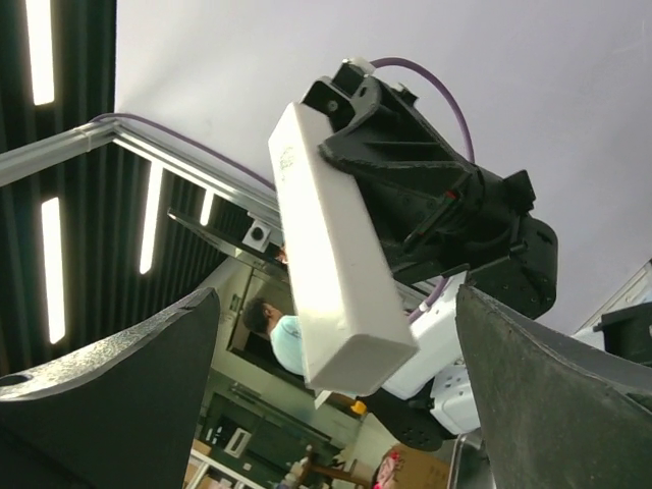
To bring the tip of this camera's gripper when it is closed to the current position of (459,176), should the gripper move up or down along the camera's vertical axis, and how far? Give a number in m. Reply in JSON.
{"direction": "up", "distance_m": 0.054}

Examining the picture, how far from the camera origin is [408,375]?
0.457m

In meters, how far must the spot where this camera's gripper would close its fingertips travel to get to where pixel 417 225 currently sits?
0.121

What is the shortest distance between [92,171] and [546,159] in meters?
2.700

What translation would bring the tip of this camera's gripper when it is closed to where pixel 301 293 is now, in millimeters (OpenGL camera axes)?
(-12, 0, -7)

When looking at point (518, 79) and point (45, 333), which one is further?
point (45, 333)

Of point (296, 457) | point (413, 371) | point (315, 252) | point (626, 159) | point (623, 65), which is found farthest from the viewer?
point (296, 457)

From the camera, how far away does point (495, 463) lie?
111 mm

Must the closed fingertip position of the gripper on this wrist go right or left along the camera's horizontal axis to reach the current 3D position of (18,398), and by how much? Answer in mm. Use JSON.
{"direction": "left", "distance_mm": 45}

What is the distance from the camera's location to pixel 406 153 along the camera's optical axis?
9.22 inches

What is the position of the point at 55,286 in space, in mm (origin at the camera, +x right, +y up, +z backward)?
(-1660, -260, -2741)

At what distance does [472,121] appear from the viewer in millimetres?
617

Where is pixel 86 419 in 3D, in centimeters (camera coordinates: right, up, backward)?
(-4.0, -2.9, -7.3)

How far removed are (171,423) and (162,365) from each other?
0.017 metres

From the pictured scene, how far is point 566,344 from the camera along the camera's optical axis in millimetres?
91

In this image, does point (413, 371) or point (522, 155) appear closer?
point (413, 371)

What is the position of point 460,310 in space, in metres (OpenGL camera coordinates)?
(0.044, -0.021, -0.141)

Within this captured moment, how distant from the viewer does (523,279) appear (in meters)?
0.322

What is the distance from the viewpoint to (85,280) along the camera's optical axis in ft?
10.044

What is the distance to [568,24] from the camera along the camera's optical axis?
0.519 metres

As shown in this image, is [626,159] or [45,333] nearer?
[626,159]

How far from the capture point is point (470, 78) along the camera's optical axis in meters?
0.590

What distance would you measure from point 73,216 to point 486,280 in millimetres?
2891

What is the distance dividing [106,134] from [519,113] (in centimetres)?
69.9

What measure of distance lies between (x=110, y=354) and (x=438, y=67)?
1.983ft

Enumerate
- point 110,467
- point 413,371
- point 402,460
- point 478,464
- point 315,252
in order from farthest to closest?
point 402,460, point 478,464, point 413,371, point 315,252, point 110,467

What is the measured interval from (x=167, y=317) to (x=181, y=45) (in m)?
0.716
